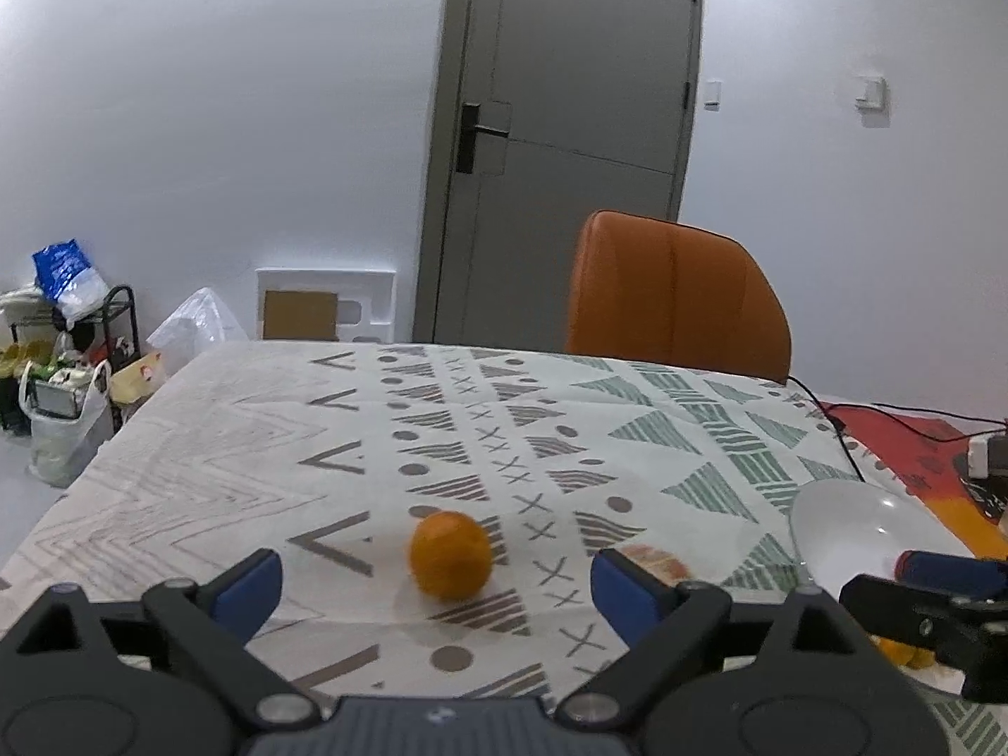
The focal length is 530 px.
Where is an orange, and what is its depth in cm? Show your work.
Location: (449, 555)
Edges: (439, 512), (461, 602)
Span in pixels = √((461 − 439)² + (602 − 512)²) = 93 px
Physical span ≈ 4.4 cm
Distance from the camera = focal length × physical span / span in pixels = 530 × 4.4 / 93 = 25.1 cm
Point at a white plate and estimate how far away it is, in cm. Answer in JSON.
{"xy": [826, 525], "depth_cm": 28.1}
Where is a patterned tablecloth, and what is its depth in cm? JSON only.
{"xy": [196, 468], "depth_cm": 30.8}
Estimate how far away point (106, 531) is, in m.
0.24
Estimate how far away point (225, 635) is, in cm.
7.5
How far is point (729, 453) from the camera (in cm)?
39.3
